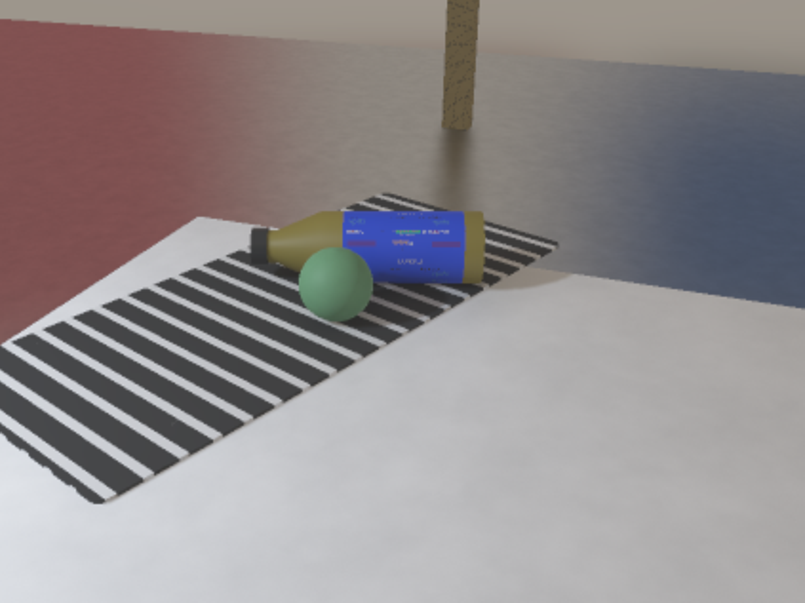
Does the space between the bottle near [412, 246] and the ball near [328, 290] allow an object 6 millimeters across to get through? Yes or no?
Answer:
Yes.
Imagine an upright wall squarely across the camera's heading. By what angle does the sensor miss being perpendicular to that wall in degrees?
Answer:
64
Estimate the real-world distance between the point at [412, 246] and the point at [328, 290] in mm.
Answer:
91
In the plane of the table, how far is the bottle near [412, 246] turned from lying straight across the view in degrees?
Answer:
1
